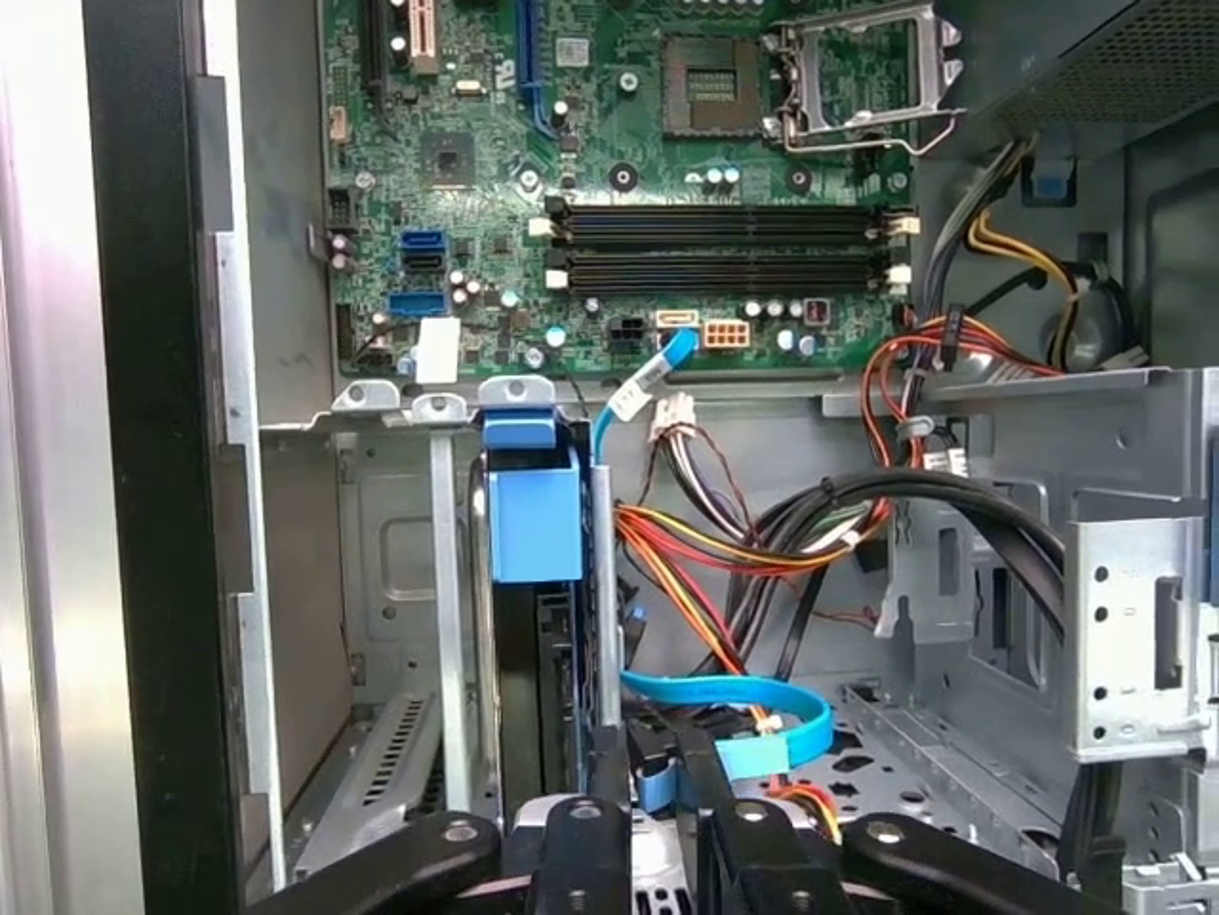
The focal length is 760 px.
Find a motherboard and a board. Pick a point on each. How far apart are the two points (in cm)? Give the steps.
Motherboard: pixel (564, 176), depth ≈ 30.9 cm
Board: pixel (454, 161), depth ≈ 30.4 cm
Difference across the image ≈ 4.5 cm
Depth difference = 30.9 - 30.4 = 0.5 cm
Straight-line distance = √(difference across the image² + depth difference²) = √(4.5² + 0.5²) = 4.5 cm
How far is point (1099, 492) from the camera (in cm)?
21.9
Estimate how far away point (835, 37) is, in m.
0.32
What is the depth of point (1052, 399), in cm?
23.8
